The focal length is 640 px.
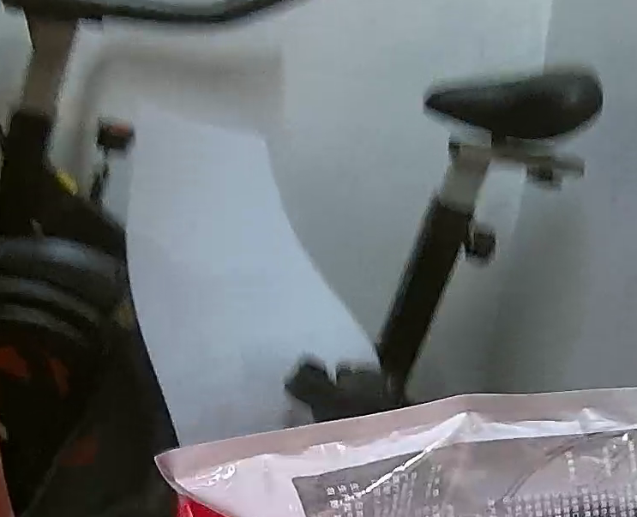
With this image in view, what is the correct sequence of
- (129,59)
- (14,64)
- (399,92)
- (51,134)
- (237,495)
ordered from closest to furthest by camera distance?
1. (237,495)
2. (51,134)
3. (14,64)
4. (129,59)
5. (399,92)

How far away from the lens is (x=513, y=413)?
178 mm

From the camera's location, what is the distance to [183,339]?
79.7cm

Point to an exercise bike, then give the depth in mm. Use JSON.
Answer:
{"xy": [448, 220], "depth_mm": 878}

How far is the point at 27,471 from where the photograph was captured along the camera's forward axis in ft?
2.86

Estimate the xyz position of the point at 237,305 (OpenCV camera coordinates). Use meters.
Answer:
(-0.109, 0.063, 0.867)

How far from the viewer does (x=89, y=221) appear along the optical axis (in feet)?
2.65

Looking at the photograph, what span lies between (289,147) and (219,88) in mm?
156

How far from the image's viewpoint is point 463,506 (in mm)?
152

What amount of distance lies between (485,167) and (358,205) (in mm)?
319

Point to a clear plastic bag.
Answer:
(534, 495)

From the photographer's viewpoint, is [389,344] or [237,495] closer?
[237,495]

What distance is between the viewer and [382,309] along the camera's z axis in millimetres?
1163

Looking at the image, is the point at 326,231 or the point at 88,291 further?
the point at 326,231

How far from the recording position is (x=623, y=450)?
7.09 inches

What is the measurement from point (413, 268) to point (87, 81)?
2.021ft

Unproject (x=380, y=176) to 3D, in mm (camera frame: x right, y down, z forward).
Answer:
(107, -146, 1124)

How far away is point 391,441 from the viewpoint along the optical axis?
159 millimetres

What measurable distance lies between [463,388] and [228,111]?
742 mm
